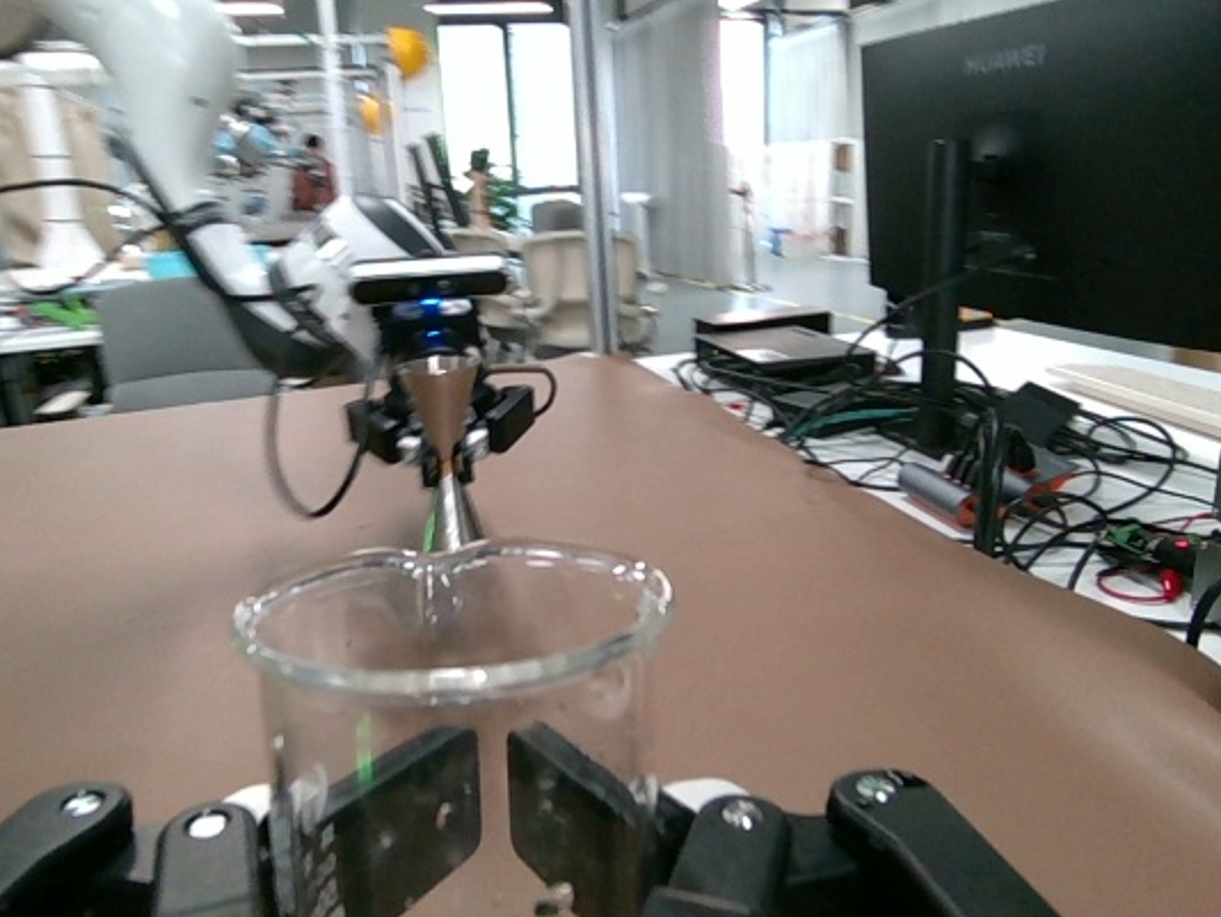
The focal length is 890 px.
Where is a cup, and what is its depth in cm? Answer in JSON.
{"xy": [458, 696], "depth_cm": 9.6}
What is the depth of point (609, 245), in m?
1.495
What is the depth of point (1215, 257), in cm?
73.7
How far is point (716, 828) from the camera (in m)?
0.109
